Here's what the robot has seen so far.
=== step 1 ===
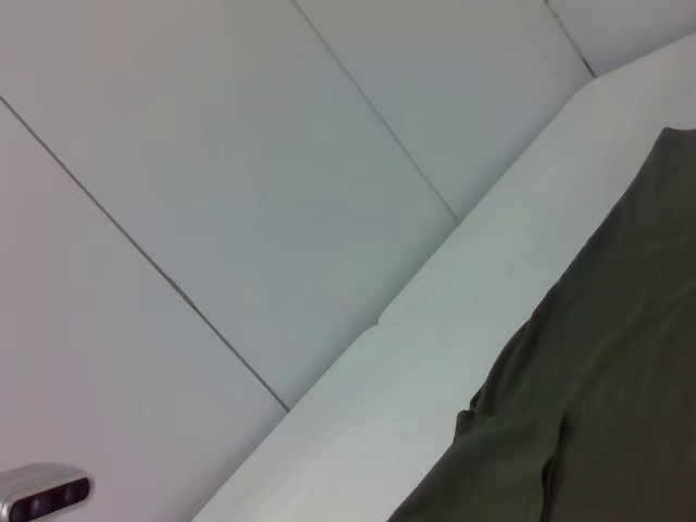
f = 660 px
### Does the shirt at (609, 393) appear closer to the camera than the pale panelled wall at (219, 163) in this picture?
Yep.

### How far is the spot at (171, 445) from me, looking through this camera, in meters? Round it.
Around 0.78 m.

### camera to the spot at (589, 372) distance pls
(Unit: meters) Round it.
It's 0.48 m away.

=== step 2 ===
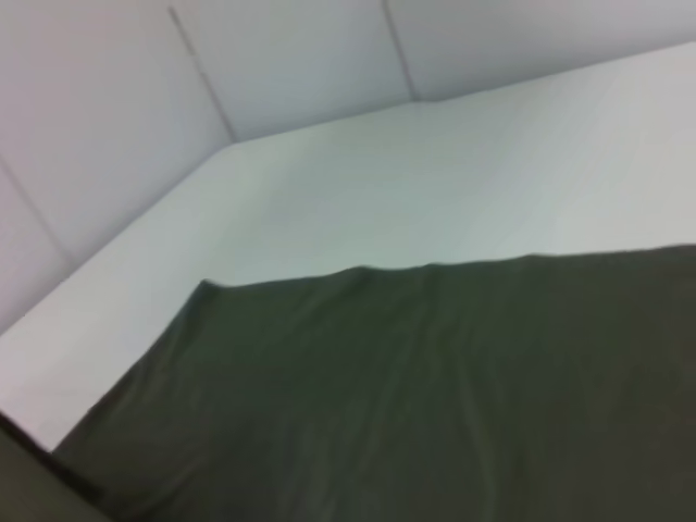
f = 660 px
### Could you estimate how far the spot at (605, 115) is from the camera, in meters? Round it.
Its depth is about 0.69 m.

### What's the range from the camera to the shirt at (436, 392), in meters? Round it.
Estimated at 0.44 m.

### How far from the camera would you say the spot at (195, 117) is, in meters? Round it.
1.13 m or so.

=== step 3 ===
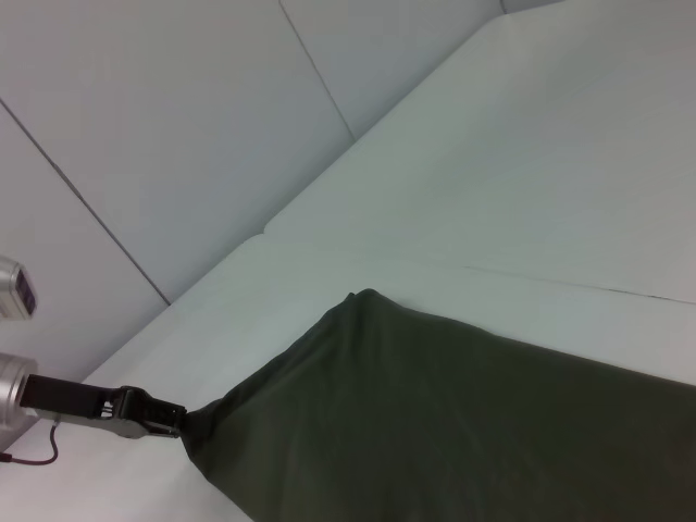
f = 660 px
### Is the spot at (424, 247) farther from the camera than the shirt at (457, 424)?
Yep.

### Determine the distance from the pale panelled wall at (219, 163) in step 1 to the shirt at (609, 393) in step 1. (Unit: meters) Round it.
It's about 0.56 m.

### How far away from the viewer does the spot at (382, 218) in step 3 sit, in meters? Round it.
0.78 m or so.

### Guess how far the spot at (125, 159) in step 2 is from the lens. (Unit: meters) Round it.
Around 1.03 m.

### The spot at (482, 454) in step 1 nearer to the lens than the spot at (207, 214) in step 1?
Yep.

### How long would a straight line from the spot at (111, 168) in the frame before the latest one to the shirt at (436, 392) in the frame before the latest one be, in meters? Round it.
Just about 0.75 m.

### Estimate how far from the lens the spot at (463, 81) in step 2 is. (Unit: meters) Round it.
Looks like 0.92 m.

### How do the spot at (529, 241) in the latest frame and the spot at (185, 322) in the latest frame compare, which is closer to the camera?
Closer: the spot at (529, 241) in the latest frame

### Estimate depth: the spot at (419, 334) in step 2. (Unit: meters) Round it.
I'd estimate 0.50 m.

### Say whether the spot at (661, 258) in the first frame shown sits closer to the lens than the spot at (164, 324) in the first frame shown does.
Yep.

